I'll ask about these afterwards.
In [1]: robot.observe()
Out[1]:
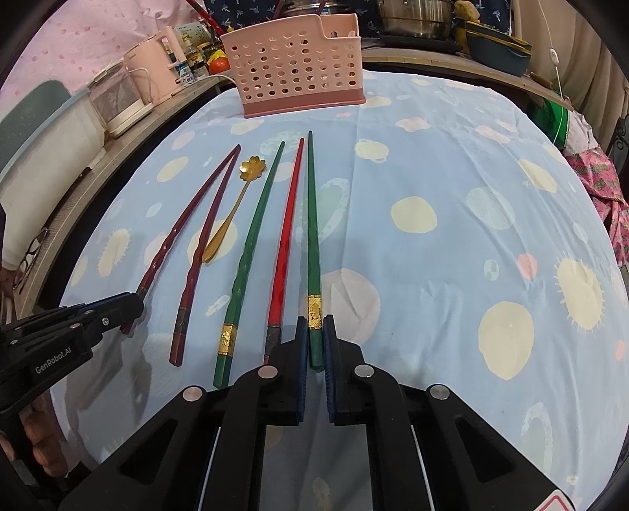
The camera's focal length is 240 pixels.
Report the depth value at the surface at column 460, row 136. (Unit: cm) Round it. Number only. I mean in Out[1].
21

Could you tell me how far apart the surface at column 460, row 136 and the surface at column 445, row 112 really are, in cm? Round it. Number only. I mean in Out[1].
8

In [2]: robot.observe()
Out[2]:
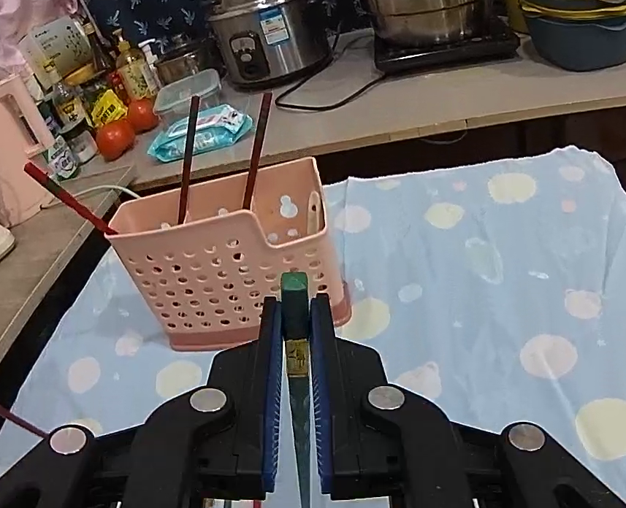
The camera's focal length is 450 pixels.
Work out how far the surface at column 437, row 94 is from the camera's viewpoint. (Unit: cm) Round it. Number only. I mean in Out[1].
29

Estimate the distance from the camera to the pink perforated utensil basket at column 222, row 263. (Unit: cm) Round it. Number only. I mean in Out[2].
37

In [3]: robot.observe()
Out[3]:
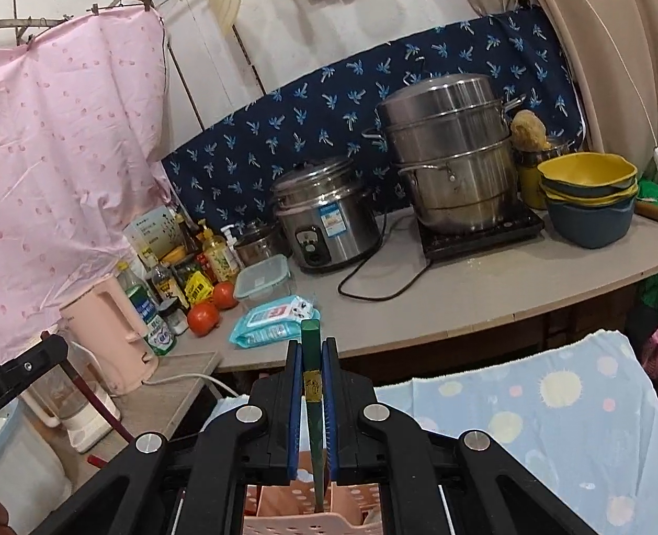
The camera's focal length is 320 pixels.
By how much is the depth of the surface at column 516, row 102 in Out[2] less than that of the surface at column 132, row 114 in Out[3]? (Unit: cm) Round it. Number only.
29

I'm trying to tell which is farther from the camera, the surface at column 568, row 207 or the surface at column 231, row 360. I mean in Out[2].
surface at column 568, row 207

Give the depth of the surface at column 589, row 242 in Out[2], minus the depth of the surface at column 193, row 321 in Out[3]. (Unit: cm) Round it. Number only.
-36

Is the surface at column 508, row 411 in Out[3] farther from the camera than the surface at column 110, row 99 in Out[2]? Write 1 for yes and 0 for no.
0

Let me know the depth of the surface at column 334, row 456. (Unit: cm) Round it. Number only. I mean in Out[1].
9

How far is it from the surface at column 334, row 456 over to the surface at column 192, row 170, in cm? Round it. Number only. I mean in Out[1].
31

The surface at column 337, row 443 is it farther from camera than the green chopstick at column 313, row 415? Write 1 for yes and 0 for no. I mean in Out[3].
0

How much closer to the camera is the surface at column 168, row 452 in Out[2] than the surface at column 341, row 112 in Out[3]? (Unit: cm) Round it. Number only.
83

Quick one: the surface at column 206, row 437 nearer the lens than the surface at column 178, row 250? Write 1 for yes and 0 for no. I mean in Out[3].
1

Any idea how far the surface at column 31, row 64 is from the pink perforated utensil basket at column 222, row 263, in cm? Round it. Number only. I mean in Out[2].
104

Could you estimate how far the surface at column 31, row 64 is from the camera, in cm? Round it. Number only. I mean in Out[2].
97

